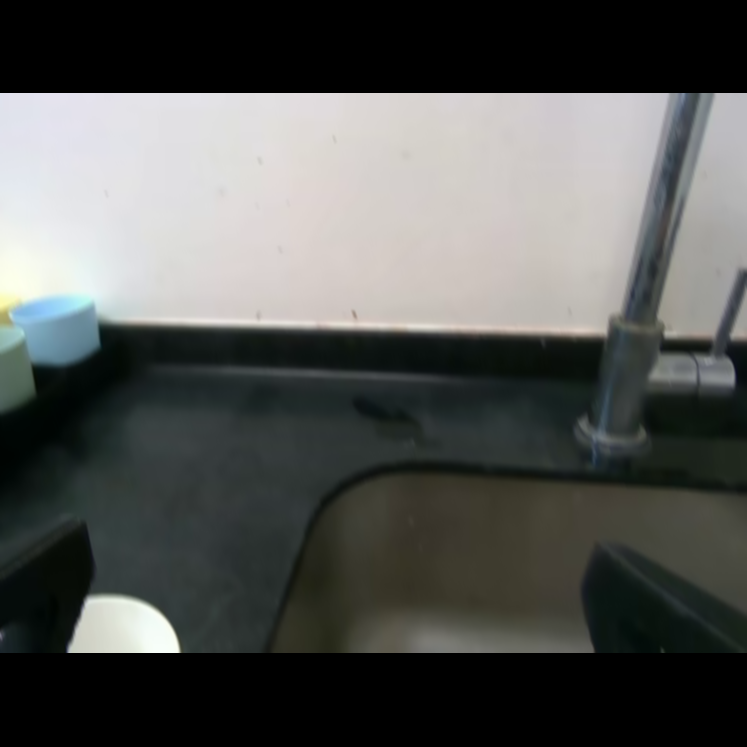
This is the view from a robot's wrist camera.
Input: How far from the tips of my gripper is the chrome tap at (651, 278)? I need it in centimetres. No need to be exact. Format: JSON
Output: {"estimate_cm": 35}
